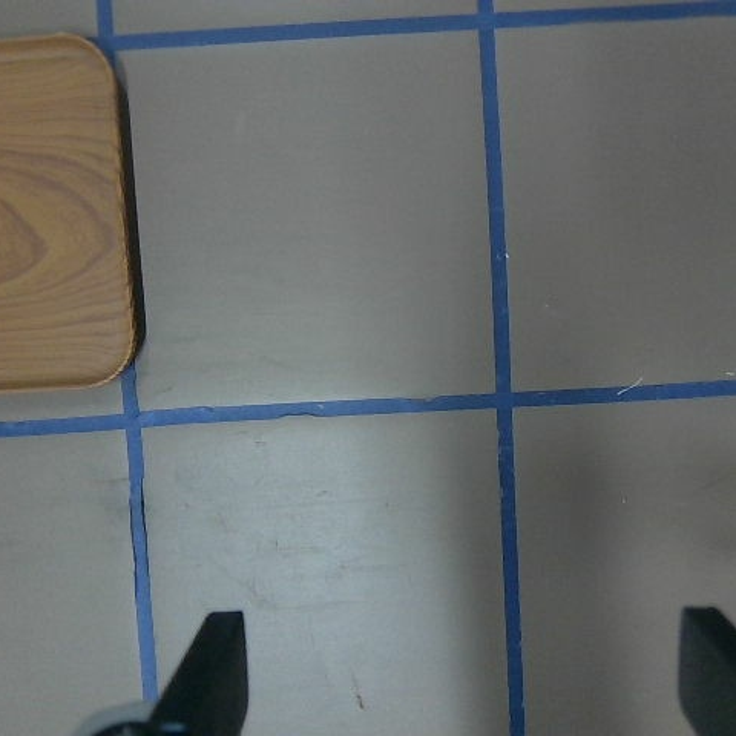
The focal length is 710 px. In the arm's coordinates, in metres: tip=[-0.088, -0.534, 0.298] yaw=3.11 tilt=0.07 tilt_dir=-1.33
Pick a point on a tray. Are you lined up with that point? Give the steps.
Tray: pixel (0, 215)
Where the gripper would land: (431, 441)
Gap right in the image ≈ -0.273 m
Gap up in the image ≈ 0.148 m
Image right, in the arm's axes = (cos(yaw), sin(yaw)) = (cos(3.11), sin(3.11)) = (-1.000, 0.032)
Image up, in the arm's axes = (-sin(yaw), cos(yaw)) = (-0.032, -1.000)
Move = gap right × image right + gap up × image up = -0.273 × (-1.000, 0.032) + 0.148 × (-0.032, -1.000) = (0.268, -0.157) m
Target = tip + move = (-0.088, -0.534) + (0.268, -0.157) = (0.180, -0.691) m
Distance to move = √(0.268² + (-0.157)²) = 0.311 m
Lined up (within 0.02 m)? 0.311 ≥ 0.02, so no
